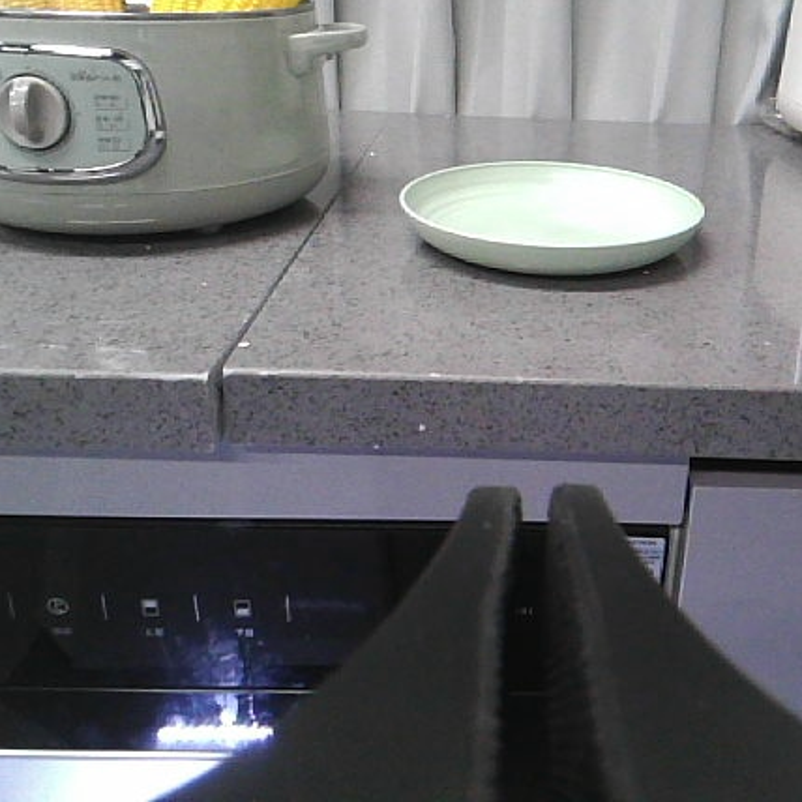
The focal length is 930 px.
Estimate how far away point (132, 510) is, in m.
0.462
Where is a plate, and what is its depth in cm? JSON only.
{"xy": [510, 216], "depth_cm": 64.4}
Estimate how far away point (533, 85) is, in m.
1.007
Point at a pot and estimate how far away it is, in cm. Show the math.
Pixel: (115, 122)
Edges: (152, 14), (152, 231)
Apparent size = 231 - 14 = 217 px
Physical size: about 12.3 cm
Distance = focal length * physical size / apparent size = 930 * 12.3 / 217 = 52.7 cm
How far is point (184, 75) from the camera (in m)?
0.529
